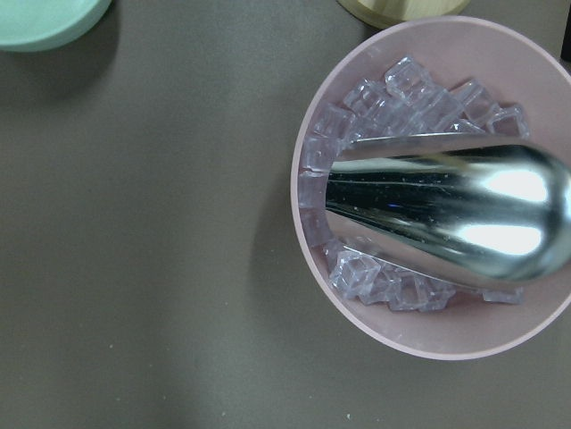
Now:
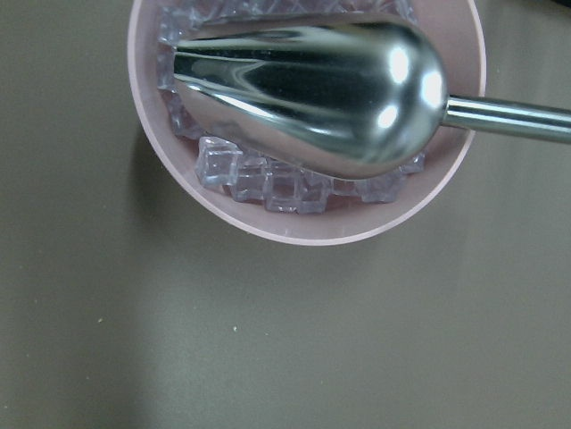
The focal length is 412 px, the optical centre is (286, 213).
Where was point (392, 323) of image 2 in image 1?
[496, 403]
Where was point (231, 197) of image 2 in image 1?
[361, 302]
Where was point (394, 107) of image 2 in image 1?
[539, 232]
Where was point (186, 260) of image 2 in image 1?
[302, 351]
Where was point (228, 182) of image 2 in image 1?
[361, 291]
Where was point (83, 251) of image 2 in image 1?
[207, 347]
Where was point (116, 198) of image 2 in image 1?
[237, 295]
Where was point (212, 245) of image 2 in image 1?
[326, 335]
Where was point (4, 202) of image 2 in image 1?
[136, 304]
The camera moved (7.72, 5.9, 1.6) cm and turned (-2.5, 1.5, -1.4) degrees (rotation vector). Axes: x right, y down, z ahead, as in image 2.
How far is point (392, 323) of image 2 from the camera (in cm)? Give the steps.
In image 1: (496, 403)
Lens distortion: small
Without the rotation = (496, 403) rotated by (2.5, -1.5, 1.4) degrees = (474, 384)
Shift in x = 474 - 392 = 82 px
Pixels from centre = 474 - 286 = 188 px
Depth = (focal length * move right - pixels from centre * move ahead) / shift = (412 * 7.72 - 188 * 1.6) / 82 = (3180.64 - 300.8) / 82 = 2879.84 / 82 = 35.1 cm
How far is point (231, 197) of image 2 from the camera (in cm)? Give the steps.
In image 1: (361, 302)
Lens distortion: small
Without the rotation = (361, 302) rotated by (2.5, -1.5, 1.4) degrees = (347, 285)
Shift in x = 347 - 231 = 116 px
Pixels from centre = 347 - 286 = 61 px
Depth = (focal length * move right - pixels from centre * move ahead) / shift = (412 * 7.72 - 61 * 1.6) / 116 = (3180.64 - 97.6) / 116 = 3083.04 / 116 = 26.6 cm
